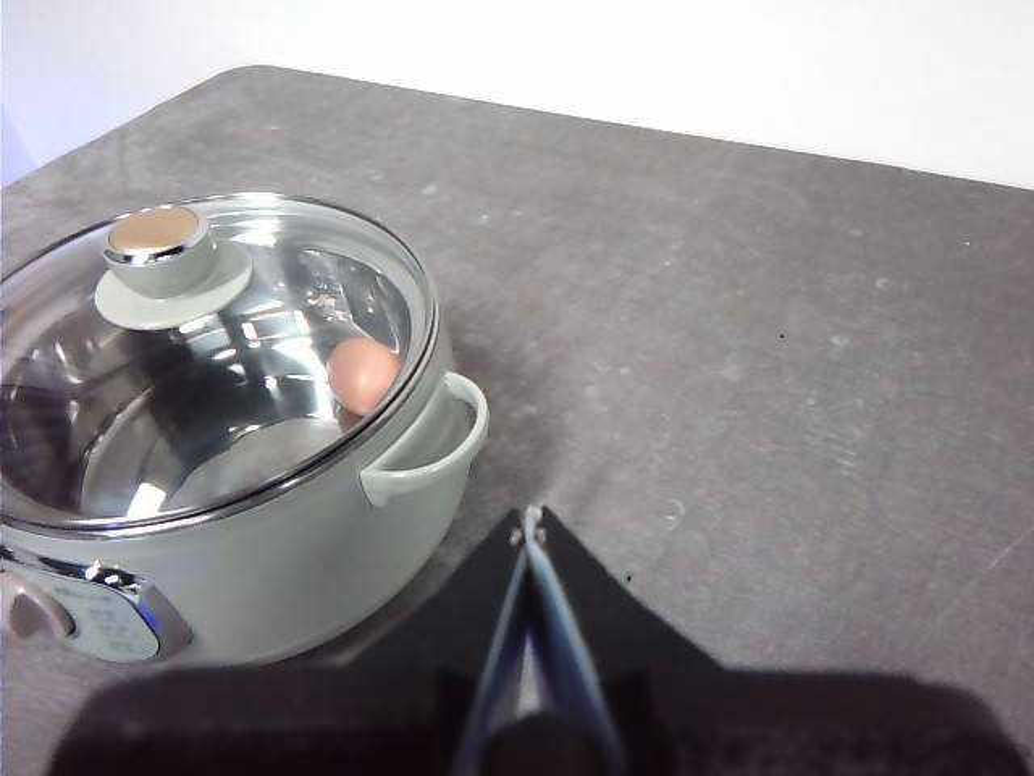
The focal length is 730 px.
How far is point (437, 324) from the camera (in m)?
0.366
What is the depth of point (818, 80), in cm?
69.1
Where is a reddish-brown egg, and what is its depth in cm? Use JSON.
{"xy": [367, 372], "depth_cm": 42.4}
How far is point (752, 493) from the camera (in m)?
0.439
